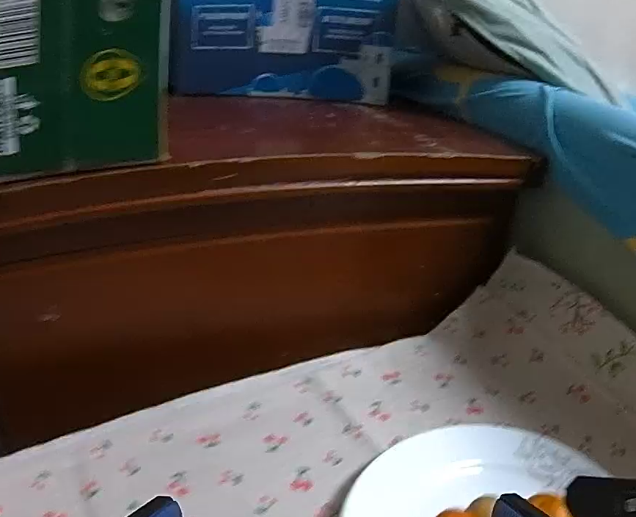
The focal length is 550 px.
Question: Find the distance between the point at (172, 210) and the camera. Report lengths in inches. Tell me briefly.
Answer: Seen from the camera, the point at (172, 210) lies at a depth of 14.0 in.

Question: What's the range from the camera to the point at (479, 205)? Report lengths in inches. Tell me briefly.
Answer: From where the picture was taken, the point at (479, 205) is about 17.9 in away.

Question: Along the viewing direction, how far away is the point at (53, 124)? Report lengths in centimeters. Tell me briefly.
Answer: In camera coordinates, the point at (53, 124) has a depth of 29.6 cm.

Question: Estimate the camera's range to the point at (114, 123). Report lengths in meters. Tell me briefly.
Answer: Measured from the camera, the point at (114, 123) is 0.308 m away.

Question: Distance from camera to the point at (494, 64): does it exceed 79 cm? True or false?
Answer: False.

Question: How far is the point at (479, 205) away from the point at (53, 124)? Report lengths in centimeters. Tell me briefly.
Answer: The Euclidean distance from the point at (479, 205) to the point at (53, 124) measures 33.6 cm.

